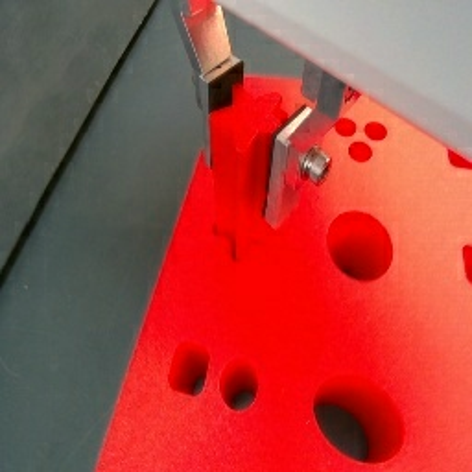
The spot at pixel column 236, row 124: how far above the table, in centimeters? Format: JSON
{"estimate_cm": 10.9}

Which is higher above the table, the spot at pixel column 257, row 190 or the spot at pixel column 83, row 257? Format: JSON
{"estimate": "spot at pixel column 257, row 190"}

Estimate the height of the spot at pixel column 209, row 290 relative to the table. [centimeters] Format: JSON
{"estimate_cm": 4.9}

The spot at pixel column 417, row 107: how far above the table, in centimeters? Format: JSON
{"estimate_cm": 14.5}

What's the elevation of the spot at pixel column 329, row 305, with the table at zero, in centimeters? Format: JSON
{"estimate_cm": 4.9}

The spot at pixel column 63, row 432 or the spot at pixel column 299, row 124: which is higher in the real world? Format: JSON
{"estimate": "spot at pixel column 299, row 124"}

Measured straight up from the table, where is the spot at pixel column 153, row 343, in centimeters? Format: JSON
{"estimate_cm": 4.8}

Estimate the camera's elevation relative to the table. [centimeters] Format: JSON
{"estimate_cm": 18.9}

